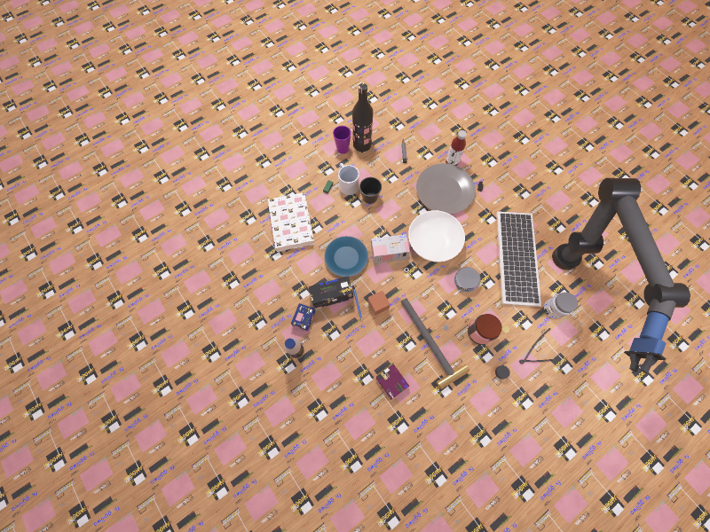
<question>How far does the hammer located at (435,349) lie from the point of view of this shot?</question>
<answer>1.28 m</answer>
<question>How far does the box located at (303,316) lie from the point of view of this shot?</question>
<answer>1.31 m</answer>
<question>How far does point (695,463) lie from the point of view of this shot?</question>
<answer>1.18 m</answer>
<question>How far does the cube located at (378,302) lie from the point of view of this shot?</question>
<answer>1.31 m</answer>
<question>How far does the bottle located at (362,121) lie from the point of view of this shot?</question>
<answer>1.42 m</answer>
